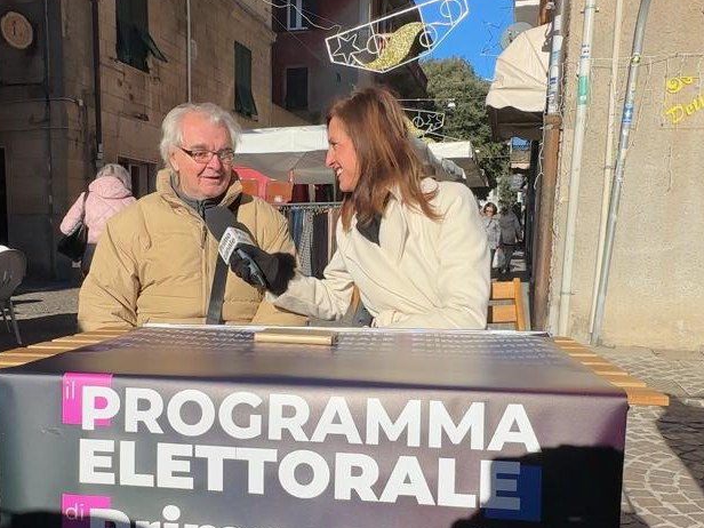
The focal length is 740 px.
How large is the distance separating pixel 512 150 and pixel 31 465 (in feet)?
78.5

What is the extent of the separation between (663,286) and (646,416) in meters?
2.44

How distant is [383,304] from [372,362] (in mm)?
916

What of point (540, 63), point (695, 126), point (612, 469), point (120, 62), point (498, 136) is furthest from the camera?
point (120, 62)

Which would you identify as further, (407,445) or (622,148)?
(622,148)

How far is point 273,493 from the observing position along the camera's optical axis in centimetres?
133

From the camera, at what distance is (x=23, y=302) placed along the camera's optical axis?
9.98 meters

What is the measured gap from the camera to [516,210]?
82.4ft

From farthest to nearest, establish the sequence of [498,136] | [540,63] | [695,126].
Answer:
1. [498,136]
2. [540,63]
3. [695,126]

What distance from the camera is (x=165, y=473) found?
53.1 inches

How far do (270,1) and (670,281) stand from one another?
1916 centimetres

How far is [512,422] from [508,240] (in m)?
15.6

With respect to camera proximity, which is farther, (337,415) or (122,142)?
(122,142)

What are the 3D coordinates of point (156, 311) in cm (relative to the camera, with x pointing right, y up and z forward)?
(-68, -17, 256)

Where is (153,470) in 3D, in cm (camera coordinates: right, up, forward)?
(-37, -39, 135)

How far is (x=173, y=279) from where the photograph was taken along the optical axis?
2.58 m

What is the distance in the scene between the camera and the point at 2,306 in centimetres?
688

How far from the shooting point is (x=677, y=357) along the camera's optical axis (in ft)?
21.6

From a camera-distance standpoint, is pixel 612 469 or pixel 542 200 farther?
pixel 542 200

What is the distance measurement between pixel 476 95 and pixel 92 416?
33.7m

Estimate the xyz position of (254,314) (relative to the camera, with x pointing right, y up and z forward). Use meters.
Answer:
(-0.36, -0.19, 2.70)

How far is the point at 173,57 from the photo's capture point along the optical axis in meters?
17.1

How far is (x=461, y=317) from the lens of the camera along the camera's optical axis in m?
2.12
